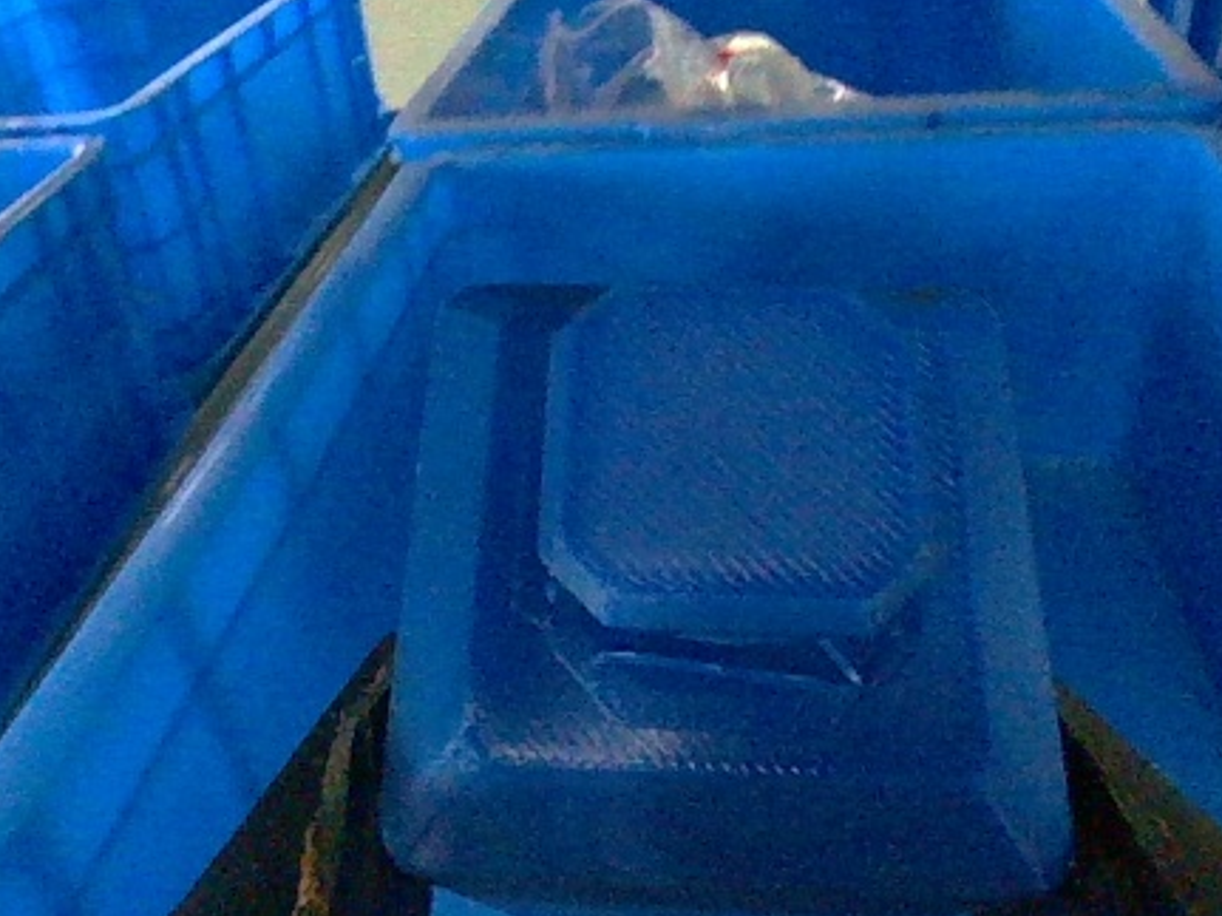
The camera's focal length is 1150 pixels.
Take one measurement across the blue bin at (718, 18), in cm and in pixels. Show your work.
Real span ≈ 35.1 cm
Edge pixels: (473, 29), (1138, 0)
Span in the image = √((1138 - 473)² + (29 - 0)²) = 666 px
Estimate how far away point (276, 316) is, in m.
0.743
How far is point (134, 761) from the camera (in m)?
0.259
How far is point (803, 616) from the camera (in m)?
0.068
